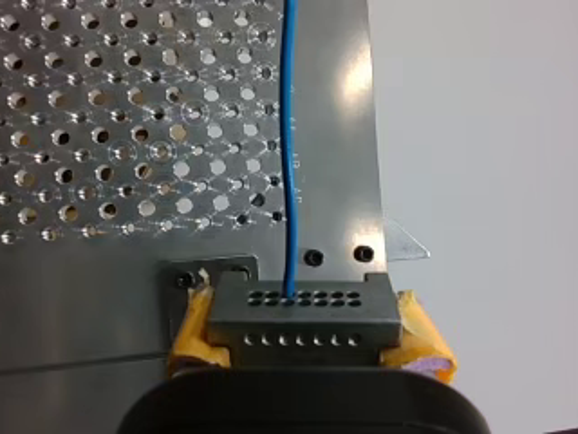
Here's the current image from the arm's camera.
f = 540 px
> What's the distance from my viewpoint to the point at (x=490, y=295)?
about 35.5 centimeters
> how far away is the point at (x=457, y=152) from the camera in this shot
about 35.0 centimeters
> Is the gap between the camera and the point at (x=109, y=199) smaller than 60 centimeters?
yes
